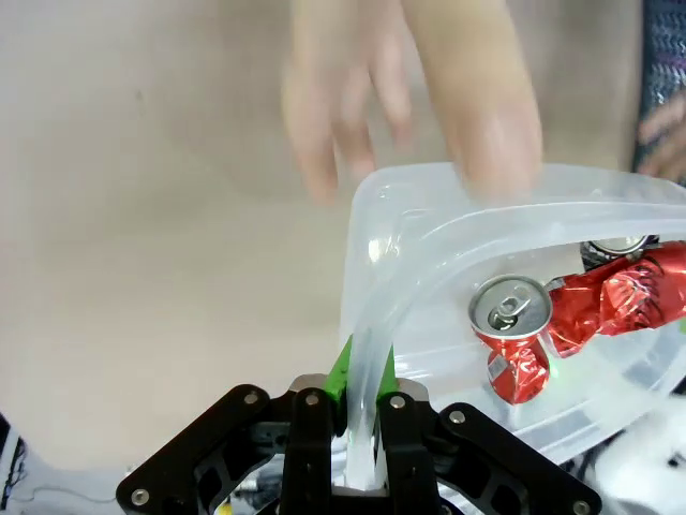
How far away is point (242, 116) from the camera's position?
0.277 m

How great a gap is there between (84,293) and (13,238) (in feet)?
0.288

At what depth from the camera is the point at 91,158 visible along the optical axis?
0.254 m

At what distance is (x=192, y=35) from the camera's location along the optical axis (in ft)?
0.772

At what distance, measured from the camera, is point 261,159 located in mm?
298

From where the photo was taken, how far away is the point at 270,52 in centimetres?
25.8

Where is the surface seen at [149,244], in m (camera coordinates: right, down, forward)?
(-0.165, -0.016, 0.304)

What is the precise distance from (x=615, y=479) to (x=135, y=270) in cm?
80.1

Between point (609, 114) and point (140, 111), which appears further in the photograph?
point (609, 114)

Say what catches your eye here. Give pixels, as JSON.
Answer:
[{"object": "red can", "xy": [513, 334]}]

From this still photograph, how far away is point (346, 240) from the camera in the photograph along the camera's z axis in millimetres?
355

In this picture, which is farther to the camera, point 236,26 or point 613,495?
point 613,495

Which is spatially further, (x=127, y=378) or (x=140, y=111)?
(x=127, y=378)

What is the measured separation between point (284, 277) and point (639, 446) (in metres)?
0.683

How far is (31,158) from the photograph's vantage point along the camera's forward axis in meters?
0.235

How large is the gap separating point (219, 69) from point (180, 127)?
0.053m

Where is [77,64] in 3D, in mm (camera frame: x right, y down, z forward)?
(-199, -149, 216)

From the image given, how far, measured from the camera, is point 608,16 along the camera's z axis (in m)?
0.305
